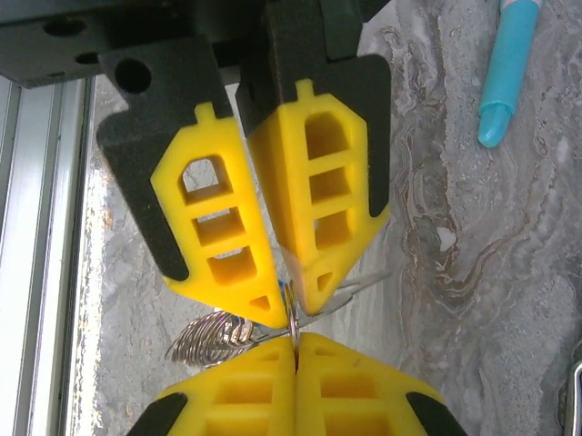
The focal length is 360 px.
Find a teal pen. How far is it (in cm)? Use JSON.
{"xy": [507, 63], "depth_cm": 34.5}
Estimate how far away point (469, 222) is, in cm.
31.9
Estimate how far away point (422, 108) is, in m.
0.345
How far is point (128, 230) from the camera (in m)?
0.261
